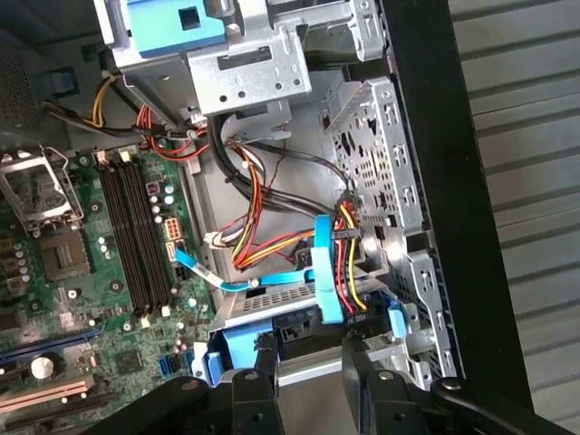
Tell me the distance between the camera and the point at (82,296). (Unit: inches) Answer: roughly 13.0 inches
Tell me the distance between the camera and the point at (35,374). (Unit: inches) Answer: roughly 12.7 inches
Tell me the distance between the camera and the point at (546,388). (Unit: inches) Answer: roughly 15.2 inches
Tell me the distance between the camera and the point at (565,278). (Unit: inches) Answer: roughly 15.0 inches
